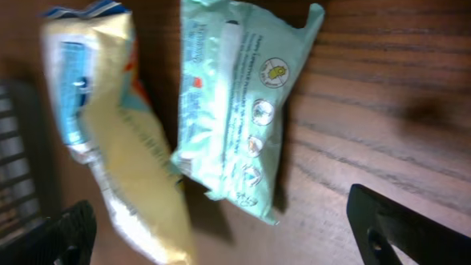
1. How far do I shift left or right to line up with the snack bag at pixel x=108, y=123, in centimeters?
7.2 centimeters to the left
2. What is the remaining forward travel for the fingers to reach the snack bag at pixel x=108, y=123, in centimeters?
approximately 8.9 centimeters
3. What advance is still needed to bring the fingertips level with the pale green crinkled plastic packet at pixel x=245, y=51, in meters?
approximately 0.050 meters
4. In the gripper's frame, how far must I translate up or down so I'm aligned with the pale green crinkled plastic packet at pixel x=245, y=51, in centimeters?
5.0 centimeters up
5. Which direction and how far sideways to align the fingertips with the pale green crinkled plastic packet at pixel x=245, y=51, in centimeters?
1.5 centimeters to the right
